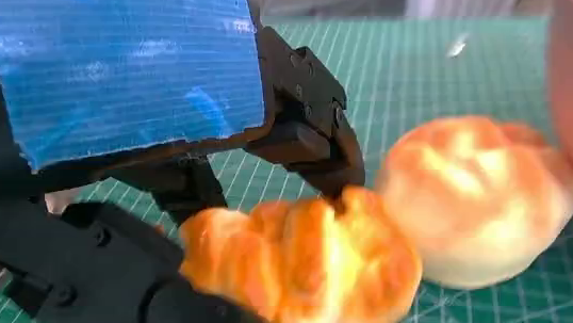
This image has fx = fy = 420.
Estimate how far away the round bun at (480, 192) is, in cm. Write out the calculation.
True span ≈ 6.4 cm
Edges: (439, 118), (524, 269)
Apparent span = √((524 - 439)² + (269 - 118)²) = 173 px
Depth = focal length × true span / apparent span = 420 × 6.4 / 173 = 15.5 cm
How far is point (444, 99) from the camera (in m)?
0.258
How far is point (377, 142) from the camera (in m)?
0.236
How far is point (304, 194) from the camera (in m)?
0.213
